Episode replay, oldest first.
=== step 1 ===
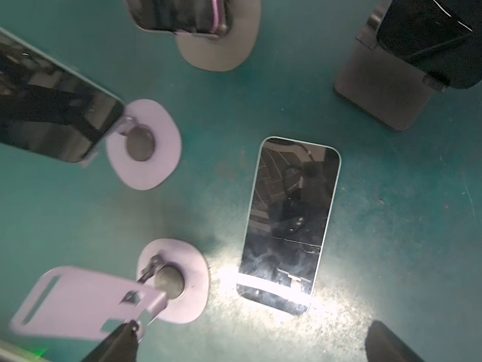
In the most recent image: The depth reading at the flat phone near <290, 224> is 23 centimeters.
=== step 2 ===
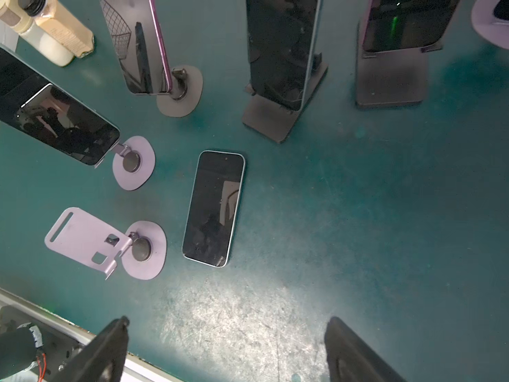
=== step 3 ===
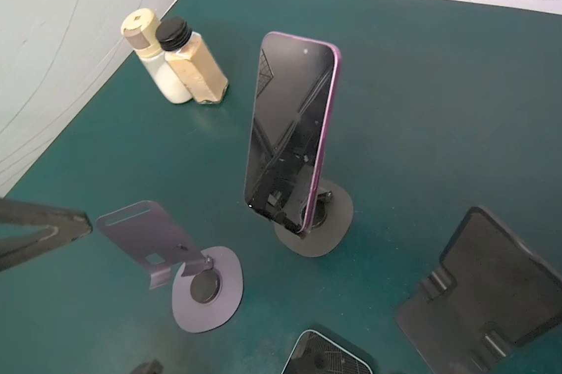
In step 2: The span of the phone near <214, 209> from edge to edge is 7 centimeters.
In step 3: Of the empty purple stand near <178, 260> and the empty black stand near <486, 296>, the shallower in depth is the empty black stand.
